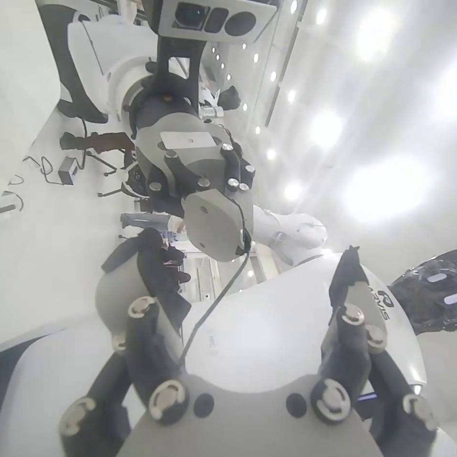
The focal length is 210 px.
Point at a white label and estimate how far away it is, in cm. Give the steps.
Position in the image: (172, 140)
Edge pixels: (162, 140), (213, 140)
Span in pixels = 213 - 162 = 51 px
Actual span: about 3.8 cm
Depth = focal length * actual span / span in pixels = 210 * 3.8 / 51 = 15.6 cm
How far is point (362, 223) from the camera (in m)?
4.123
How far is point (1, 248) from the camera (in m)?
1.292
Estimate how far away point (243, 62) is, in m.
5.725
